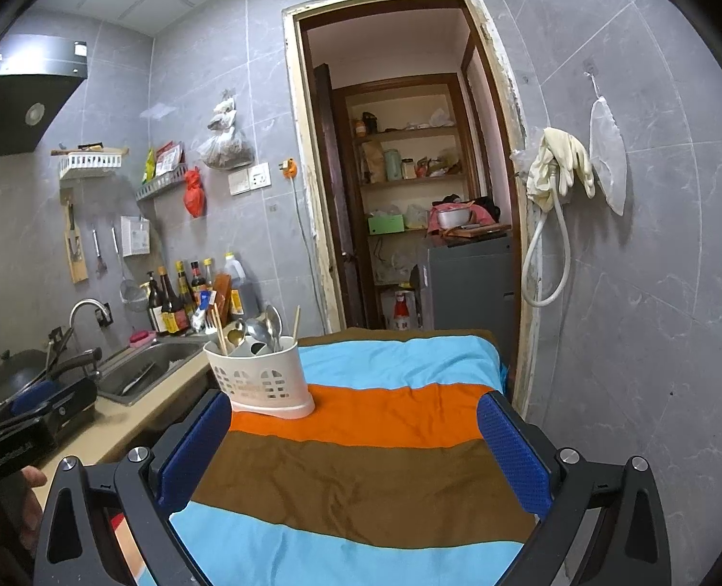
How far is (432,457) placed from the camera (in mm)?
331

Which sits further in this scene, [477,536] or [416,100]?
[416,100]

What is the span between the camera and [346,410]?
46.4 centimetres

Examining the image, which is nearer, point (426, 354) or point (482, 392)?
point (482, 392)

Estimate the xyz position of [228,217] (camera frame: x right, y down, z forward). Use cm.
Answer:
(-50.0, -29.0, 101.3)

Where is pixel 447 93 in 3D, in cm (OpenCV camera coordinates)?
(68.3, -155.1, 182.8)

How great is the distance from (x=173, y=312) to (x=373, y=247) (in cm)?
156.3

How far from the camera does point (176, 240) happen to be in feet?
3.538

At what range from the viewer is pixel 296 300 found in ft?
3.473

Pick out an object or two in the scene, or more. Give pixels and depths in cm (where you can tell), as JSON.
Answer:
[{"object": "cream utensil holder", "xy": [263, 380], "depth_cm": 43.5}, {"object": "grey tiled wall", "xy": [641, 299]}, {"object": "striped cloth", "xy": [368, 466], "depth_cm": 32.8}]

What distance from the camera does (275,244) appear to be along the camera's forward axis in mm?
1012

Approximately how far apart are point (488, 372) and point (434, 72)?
7.260 ft

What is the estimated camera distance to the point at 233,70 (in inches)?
32.97

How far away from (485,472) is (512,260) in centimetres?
117.0

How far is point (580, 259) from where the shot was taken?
27.71 inches

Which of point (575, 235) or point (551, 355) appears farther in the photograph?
point (551, 355)

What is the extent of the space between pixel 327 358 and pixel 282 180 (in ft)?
2.153

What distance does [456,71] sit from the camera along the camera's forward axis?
1677mm
